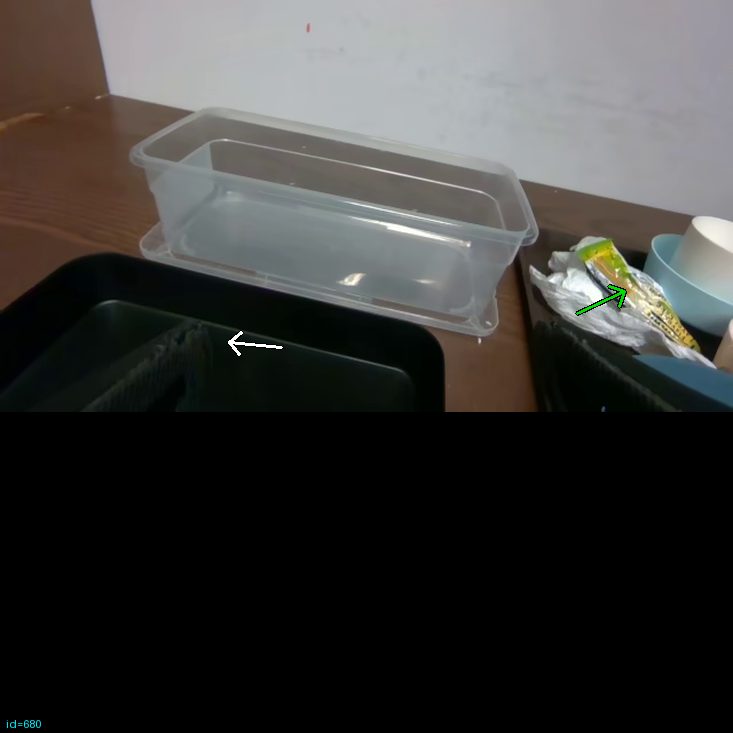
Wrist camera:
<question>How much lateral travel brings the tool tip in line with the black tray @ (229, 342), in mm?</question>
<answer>left: 102 millimetres</answer>
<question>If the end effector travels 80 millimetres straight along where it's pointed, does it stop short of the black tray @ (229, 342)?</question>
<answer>yes</answer>
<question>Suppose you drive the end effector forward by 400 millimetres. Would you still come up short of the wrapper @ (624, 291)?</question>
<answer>no</answer>
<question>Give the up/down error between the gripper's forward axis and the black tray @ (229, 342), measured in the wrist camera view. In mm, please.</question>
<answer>down: 137 millimetres</answer>
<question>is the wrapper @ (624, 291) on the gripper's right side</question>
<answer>yes</answer>
